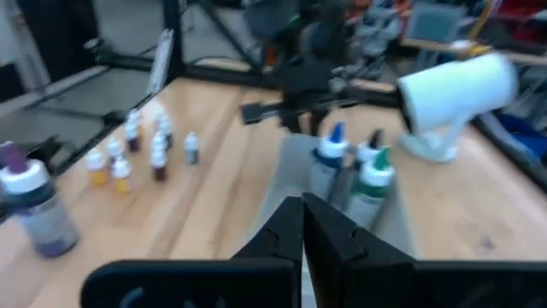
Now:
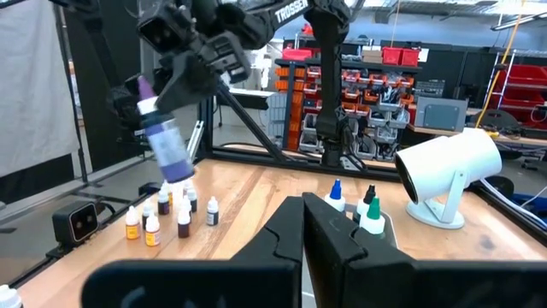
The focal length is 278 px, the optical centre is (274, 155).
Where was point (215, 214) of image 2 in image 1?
[195, 152]
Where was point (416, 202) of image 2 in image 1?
[413, 136]
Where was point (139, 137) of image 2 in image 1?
[94, 49]
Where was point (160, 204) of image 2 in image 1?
[128, 142]
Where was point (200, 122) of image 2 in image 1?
[169, 31]
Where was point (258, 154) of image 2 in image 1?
[238, 72]
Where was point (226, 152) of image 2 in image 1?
[201, 70]
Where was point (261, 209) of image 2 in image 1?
[245, 142]
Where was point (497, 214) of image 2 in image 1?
[486, 144]
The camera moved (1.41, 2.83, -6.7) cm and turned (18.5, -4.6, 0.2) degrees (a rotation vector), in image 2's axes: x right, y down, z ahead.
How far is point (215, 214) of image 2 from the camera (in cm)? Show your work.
Same point in image 1: (195, 152)
Lens distortion: small
Corrected for the turn = (195, 152) rotated by (-18.5, 4.6, -0.2) degrees = (216, 244)
Disparity in y = 244 - 214 = 30 px
Pixels from centre = 244 - 155 = 89 px
Depth = (focal length * move down - pixels from centre * move ahead) / disparity = (278 * 2.83 - 89 * (-6.7)) / 30 = (786.74 - (-596.3)) / 30 = 1383.04 / 30 = 46.1 cm
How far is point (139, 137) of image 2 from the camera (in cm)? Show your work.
Same point in image 1: (94, 49)
Lens distortion: small
Corrected for the turn = (94, 49) rotated by (-18.5, 4.6, -0.2) degrees = (134, 146)
Disparity in y = 146 - 137 = 9 px, too small to triangulate
Depth by eye ≈ 82.8 cm
